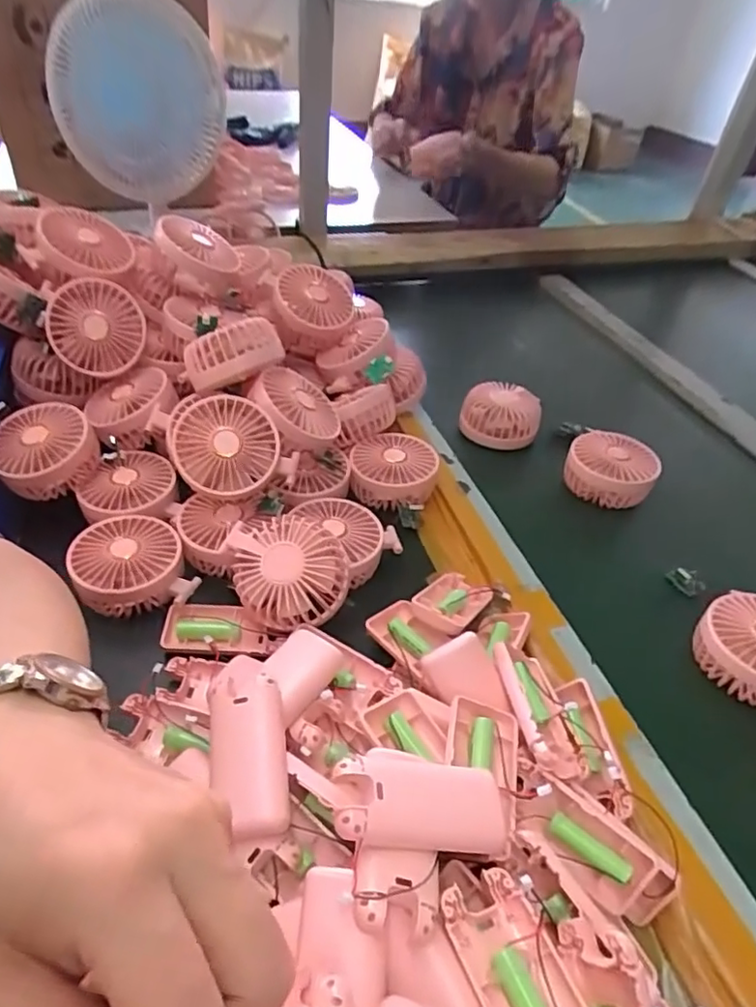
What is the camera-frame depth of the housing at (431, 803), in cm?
32.4
